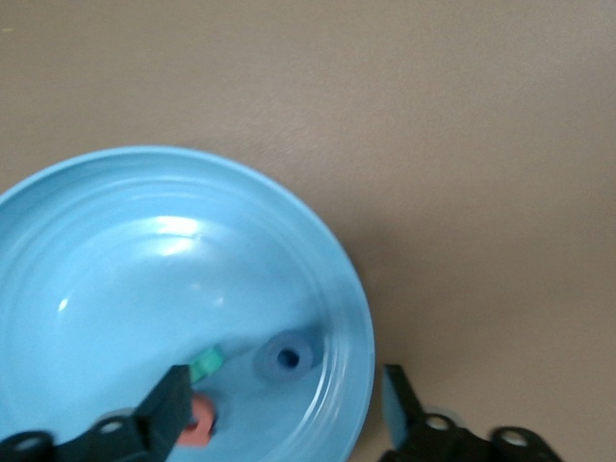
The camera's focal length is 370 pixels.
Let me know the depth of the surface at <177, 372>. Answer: 0.144 metres
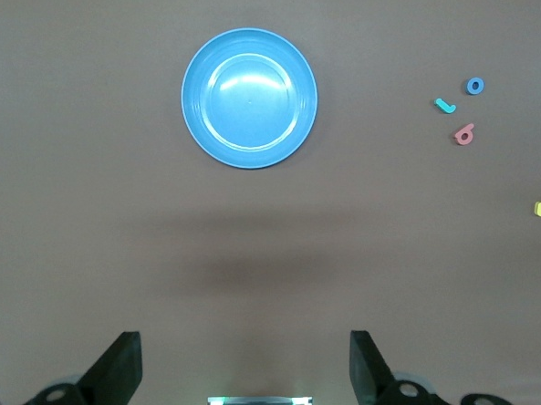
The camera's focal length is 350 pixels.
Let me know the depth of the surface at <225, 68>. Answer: 0.524 metres
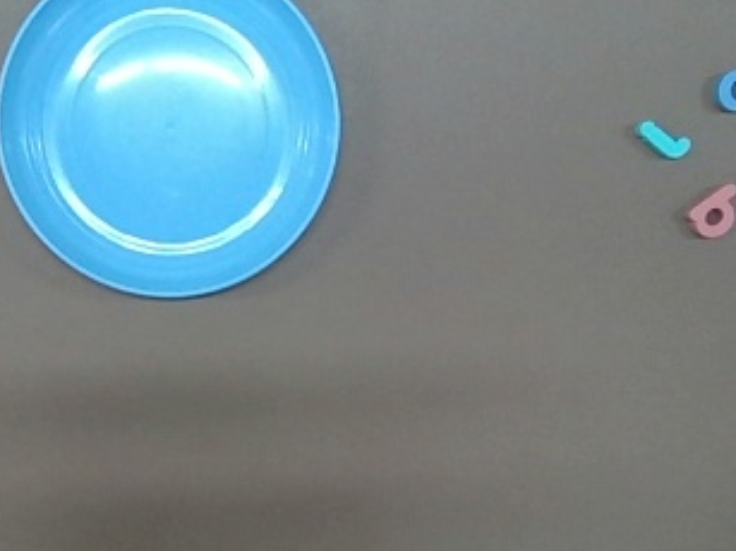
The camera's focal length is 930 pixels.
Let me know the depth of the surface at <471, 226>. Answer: 0.592 metres
